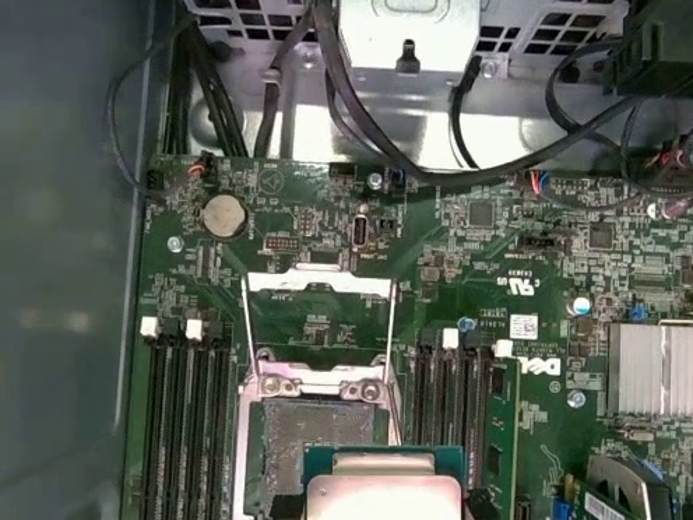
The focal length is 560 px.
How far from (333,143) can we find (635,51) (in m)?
0.141

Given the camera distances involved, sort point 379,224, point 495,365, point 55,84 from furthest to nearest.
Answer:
1. point 379,224
2. point 495,365
3. point 55,84

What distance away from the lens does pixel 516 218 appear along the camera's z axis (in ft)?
0.878

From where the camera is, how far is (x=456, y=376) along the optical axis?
0.833ft

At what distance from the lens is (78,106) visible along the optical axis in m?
0.211

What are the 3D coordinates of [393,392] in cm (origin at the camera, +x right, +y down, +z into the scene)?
(2.2, 6.1, 25.2)

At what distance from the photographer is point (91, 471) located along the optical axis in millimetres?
229

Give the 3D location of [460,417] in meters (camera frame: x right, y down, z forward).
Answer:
(0.053, 0.073, 0.252)

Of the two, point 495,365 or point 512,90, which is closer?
point 495,365

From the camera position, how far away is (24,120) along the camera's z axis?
176mm

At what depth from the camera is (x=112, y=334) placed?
0.810ft

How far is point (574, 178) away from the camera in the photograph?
0.271m

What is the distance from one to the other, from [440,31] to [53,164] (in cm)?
14.1

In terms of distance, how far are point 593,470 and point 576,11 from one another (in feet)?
0.647

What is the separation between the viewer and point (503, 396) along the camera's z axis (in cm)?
23.5

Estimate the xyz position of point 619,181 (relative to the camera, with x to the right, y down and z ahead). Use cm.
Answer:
(13.2, -3.8, 26.8)

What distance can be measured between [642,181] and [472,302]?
0.322 ft

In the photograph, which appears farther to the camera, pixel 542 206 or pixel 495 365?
pixel 542 206

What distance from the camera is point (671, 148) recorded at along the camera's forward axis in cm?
26.0

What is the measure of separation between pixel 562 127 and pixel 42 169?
219mm

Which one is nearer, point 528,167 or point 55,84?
point 55,84

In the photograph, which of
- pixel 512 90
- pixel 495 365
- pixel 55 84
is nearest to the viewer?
pixel 55 84
